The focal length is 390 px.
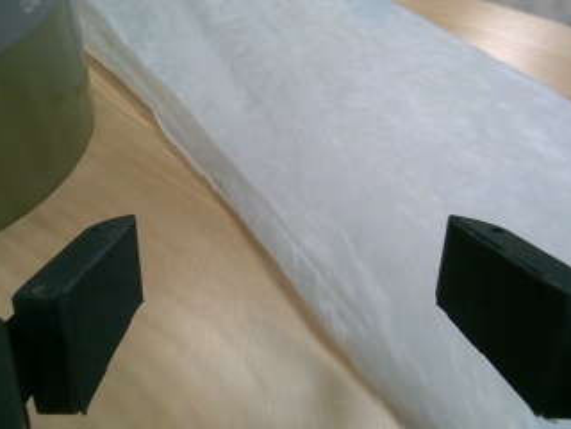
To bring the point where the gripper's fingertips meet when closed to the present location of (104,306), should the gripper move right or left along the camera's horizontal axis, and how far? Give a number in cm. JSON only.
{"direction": "left", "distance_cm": 3.6}

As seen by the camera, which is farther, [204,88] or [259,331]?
[204,88]

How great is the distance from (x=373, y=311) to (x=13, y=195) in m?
0.153

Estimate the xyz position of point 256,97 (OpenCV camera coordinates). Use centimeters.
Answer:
(-1.7, -6.7, 22.1)

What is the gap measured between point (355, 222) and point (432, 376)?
2.71 inches

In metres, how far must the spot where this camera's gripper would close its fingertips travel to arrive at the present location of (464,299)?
0.048

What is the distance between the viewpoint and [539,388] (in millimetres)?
74

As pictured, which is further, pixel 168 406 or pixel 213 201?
pixel 213 201

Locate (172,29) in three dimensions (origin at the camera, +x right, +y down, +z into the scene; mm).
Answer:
(-75, -122, 250)

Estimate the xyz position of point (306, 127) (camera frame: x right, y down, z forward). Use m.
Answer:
(0.011, -0.047, 0.213)

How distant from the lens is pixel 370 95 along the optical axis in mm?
236

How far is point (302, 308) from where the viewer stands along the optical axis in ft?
0.503

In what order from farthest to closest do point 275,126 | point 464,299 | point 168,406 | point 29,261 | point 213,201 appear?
point 275,126
point 213,201
point 29,261
point 168,406
point 464,299

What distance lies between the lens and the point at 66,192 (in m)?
0.168

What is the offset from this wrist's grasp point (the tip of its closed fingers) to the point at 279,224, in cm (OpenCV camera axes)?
(-0.3, -0.2, 6.1)

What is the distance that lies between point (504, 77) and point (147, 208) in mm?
243

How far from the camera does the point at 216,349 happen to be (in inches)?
5.48

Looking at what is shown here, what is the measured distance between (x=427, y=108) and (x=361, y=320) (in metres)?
0.144

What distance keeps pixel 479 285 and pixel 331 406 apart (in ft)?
0.241

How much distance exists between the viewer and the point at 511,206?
0.200 meters

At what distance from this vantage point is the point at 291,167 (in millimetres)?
194

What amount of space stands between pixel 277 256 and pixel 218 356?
4.7 cm

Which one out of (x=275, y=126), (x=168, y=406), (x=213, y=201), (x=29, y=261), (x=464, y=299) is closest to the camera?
(x=464, y=299)

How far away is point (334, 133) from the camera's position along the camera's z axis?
0.213m

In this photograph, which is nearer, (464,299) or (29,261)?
(464,299)

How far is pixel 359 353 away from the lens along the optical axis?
14.7cm

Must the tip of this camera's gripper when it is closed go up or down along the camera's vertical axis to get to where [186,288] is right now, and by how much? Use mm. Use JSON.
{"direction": "down", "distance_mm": 23}
